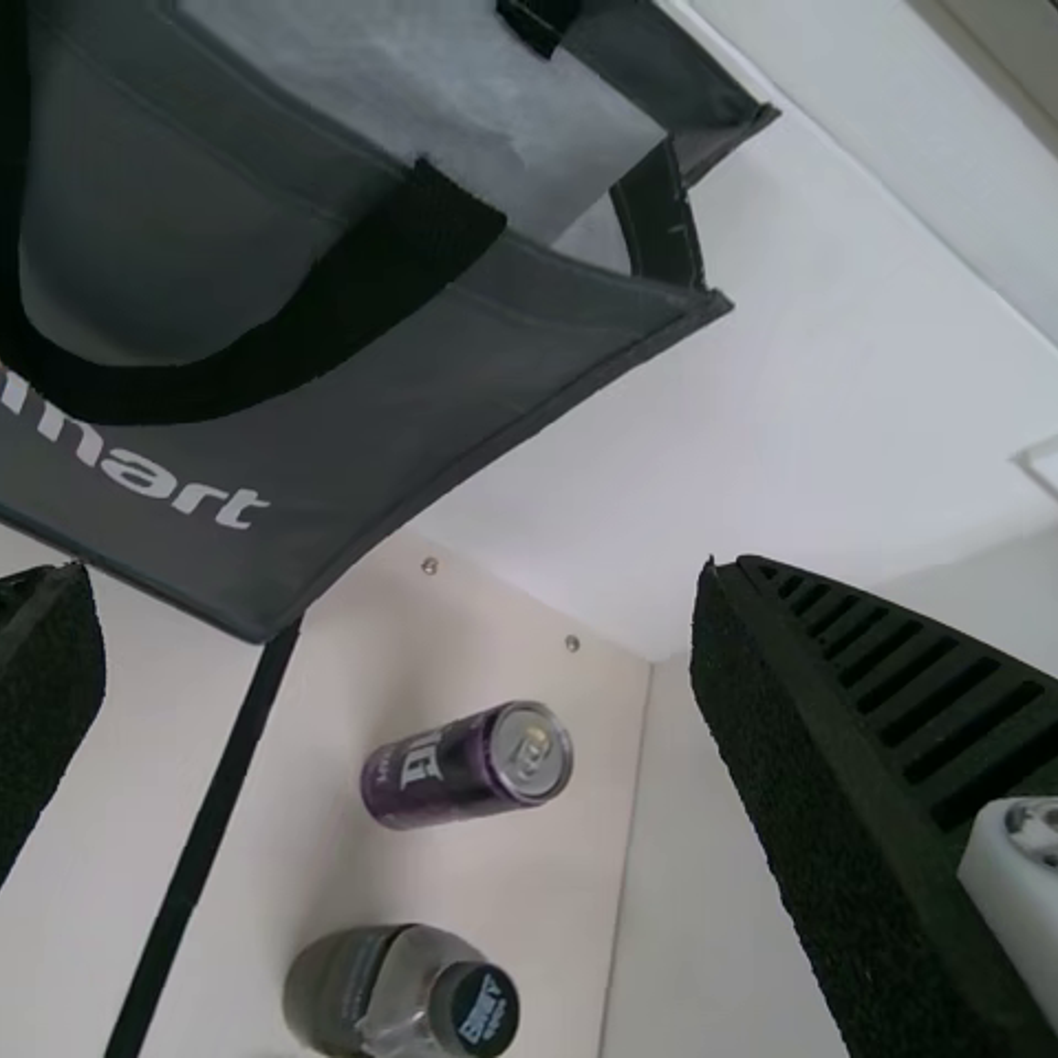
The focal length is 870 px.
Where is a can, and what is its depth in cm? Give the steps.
Pixel: (463, 765)
Edge pixels: (451, 723), (482, 817)
Apparent span = √((482 − 451)² + (817 − 723)²) = 99 px
Actual span ≈ 5.4 cm
Distance from the camera = focal length × actual span / apparent span = 870 × 5.4 / 99 = 47.5 cm
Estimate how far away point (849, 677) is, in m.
0.088
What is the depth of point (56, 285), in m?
0.268
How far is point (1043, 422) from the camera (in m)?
0.438
